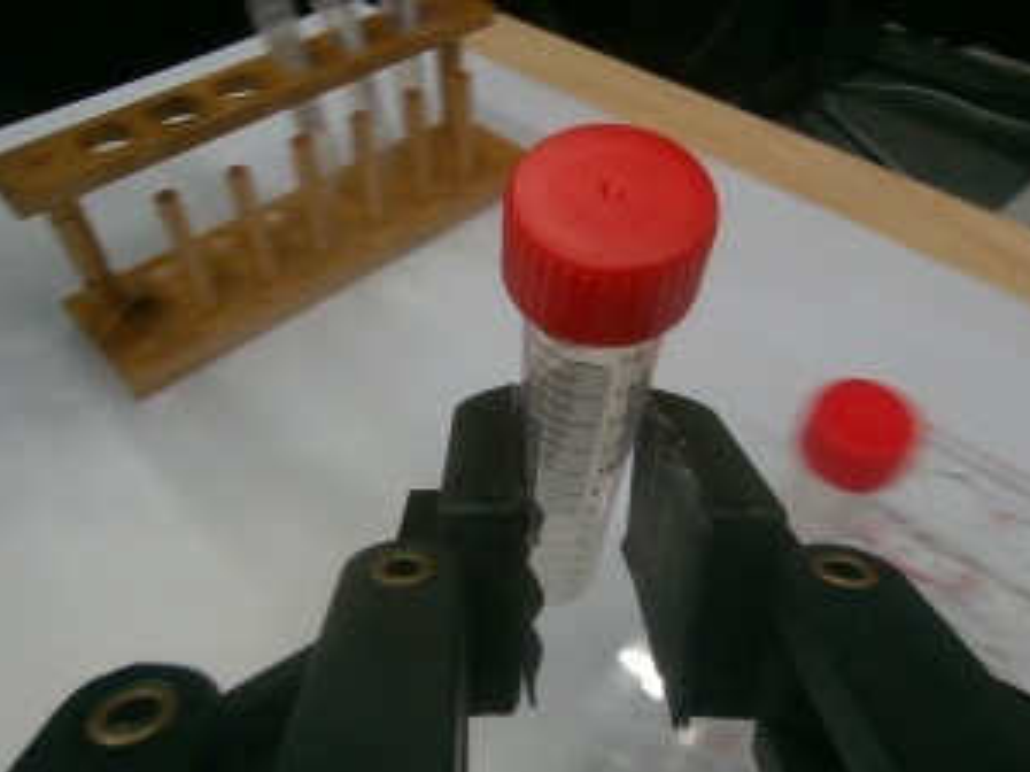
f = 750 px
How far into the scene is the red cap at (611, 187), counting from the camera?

5.9 cm

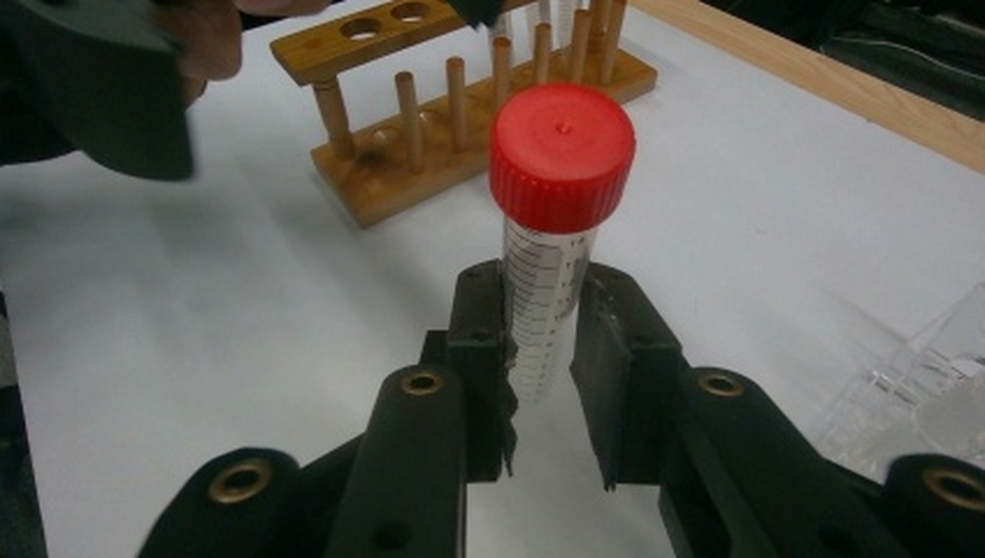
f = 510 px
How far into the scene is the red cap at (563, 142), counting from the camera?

5.7 cm

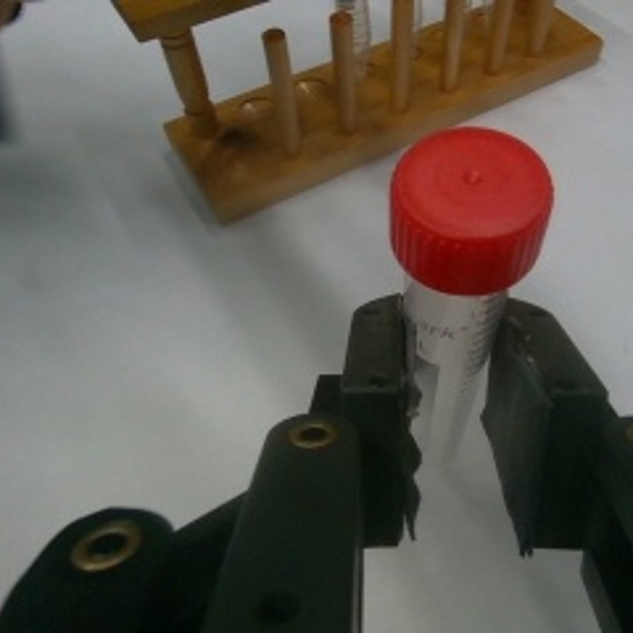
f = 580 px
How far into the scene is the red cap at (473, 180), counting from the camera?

5.9 cm

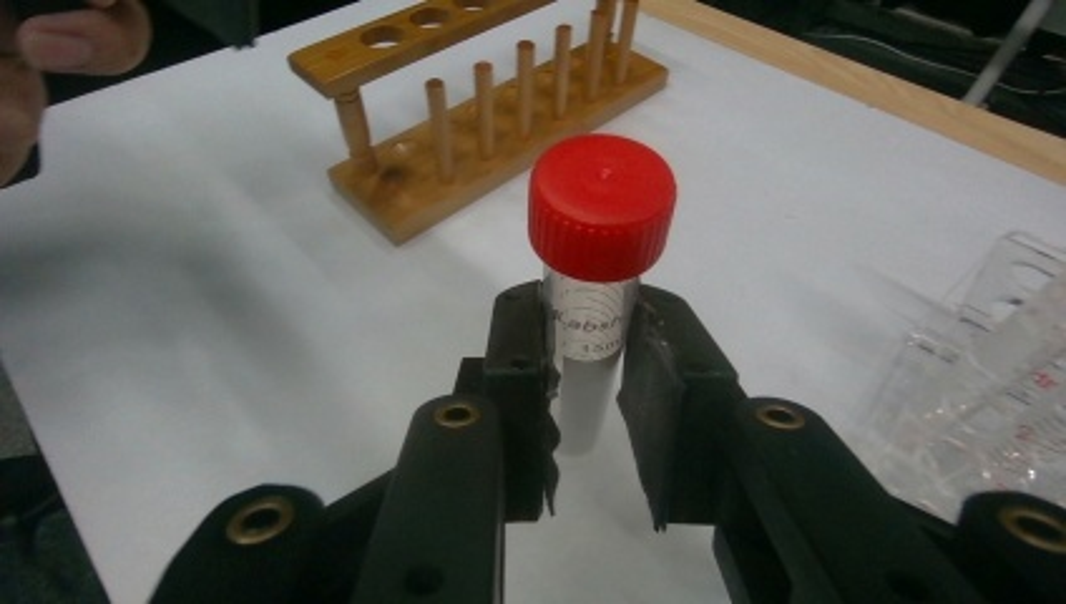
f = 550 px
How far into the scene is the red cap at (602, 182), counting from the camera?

6.2 cm

